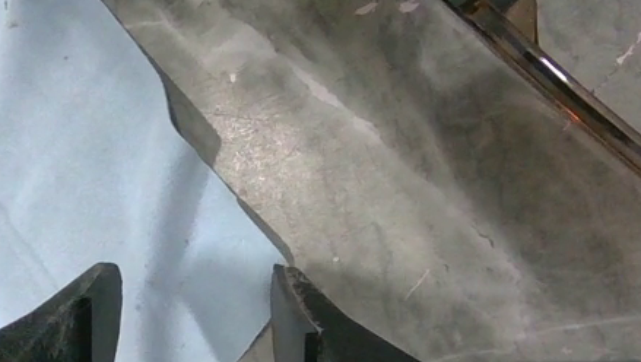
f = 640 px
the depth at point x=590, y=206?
About 13.4 centimeters.
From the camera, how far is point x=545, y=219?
Its depth is about 13.6 centimeters.
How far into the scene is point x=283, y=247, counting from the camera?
The depth is 15.4 centimeters.
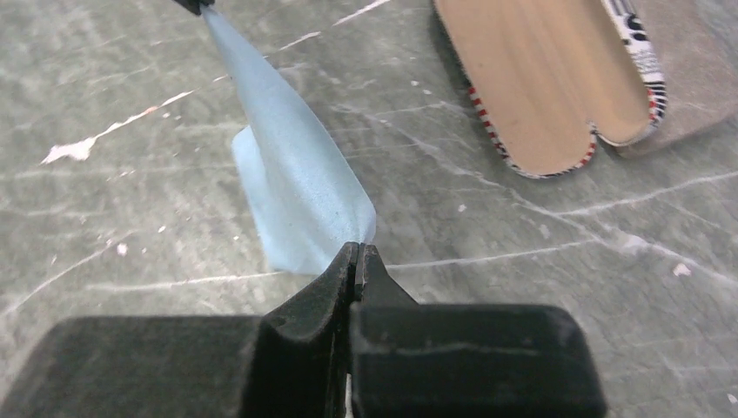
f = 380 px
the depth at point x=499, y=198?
About 24.7 centimeters.
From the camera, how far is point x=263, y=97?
Its depth is about 17.2 centimeters.
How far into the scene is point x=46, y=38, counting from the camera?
The depth is 28.2 centimeters.
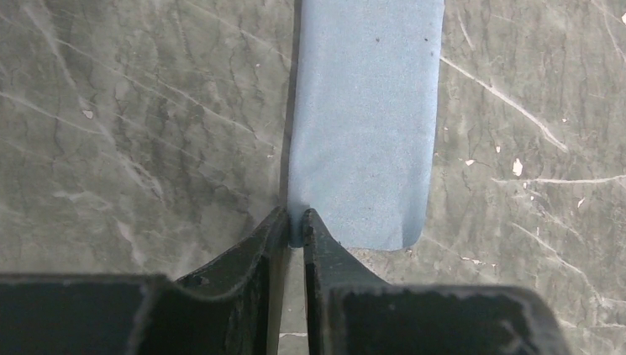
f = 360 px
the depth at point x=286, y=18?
About 14.9 centimeters.
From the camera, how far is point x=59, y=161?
Its depth is about 13.1 centimeters.
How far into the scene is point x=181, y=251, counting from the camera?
The depth is 14.4 centimeters.
